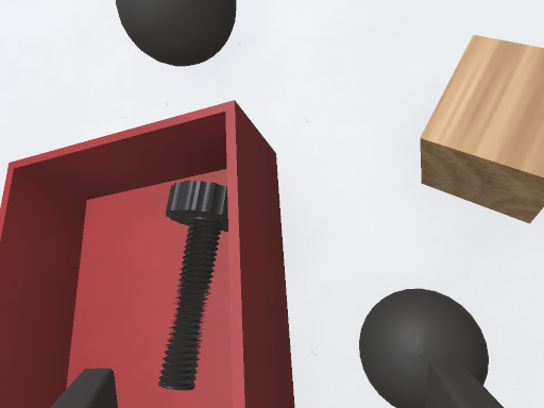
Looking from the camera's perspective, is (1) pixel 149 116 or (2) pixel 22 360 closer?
(2) pixel 22 360

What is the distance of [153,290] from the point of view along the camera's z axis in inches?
8.30

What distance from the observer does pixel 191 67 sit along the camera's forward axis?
10.13 inches

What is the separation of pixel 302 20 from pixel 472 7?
0.298ft

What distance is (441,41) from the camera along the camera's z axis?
203mm

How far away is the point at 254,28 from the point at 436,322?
20.1cm

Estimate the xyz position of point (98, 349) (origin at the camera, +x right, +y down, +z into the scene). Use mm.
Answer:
(-91, 76, 211)

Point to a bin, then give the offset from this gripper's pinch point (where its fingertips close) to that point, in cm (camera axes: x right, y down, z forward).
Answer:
[125, 264], offset (-8.1, -1.2, 12.4)

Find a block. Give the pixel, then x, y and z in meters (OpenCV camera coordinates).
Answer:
(490, 130), at (0.074, -0.025, 0.136)

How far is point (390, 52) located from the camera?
21.1cm

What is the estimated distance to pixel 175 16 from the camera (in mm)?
203

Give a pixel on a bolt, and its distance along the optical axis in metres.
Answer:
(194, 274), 0.177 metres

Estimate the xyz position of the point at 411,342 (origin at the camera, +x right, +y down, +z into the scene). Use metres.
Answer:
(0.044, 0.043, 0.126)

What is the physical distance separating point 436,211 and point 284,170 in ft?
0.252

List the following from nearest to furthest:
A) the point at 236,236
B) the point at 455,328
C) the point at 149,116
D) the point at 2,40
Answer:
the point at 455,328, the point at 236,236, the point at 149,116, the point at 2,40

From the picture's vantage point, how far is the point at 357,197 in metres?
0.192

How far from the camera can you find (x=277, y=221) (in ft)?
0.644

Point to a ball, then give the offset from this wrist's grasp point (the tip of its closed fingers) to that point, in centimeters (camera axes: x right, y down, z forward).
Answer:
(415, 341), offset (4.5, -0.2, 2.7)

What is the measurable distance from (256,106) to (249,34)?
54 millimetres

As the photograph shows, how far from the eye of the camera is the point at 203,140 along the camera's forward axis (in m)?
0.190

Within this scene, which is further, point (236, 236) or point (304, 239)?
point (304, 239)
